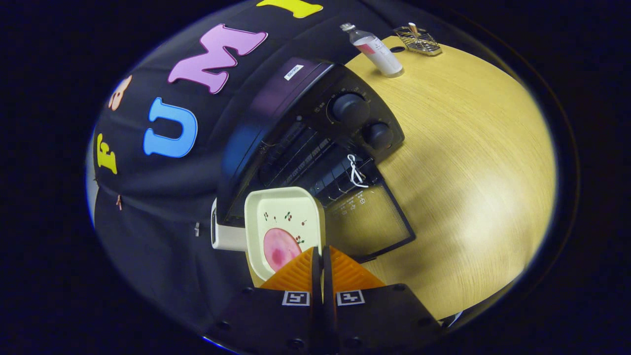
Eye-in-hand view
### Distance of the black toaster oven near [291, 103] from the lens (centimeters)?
About 13 centimeters.

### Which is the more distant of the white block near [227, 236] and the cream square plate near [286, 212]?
The white block.

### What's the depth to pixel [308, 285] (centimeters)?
About 8 centimeters.

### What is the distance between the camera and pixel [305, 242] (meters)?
About 0.16 meters.

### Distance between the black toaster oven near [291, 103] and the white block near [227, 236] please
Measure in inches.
About 19 inches.

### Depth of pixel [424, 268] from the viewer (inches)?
About 6 inches.

